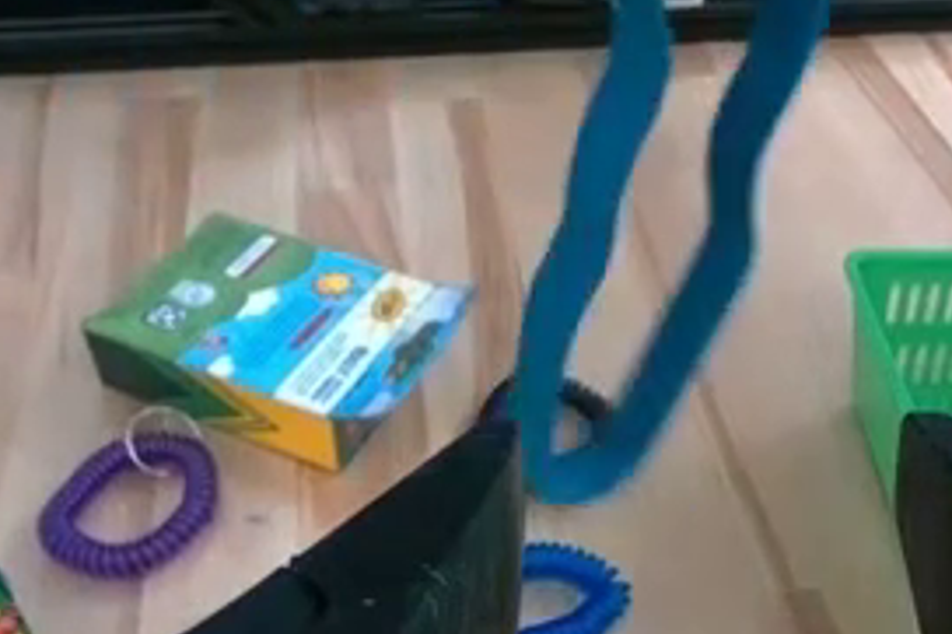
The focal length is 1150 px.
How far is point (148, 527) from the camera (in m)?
0.348
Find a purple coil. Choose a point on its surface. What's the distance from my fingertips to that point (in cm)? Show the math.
Where the fingertips would meet: pixel (743, 484), depth ~ 10.9 cm
Purple coil: pixel (85, 555), depth ~ 33.1 cm
Forward = object depth - fingertip depth = 33.1 - 10.9 = 22.2 cm
Right of the fingertips ~ -17.0 cm
Down from the fingertips ~ 5.9 cm
Total distance = sqrt(forward**2 + right**2 + down**2) = sqrt(22.2**2 + (-17.0)**2 + 5.9**2) = 28.6 cm
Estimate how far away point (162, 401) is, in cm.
38.0
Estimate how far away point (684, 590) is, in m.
0.346
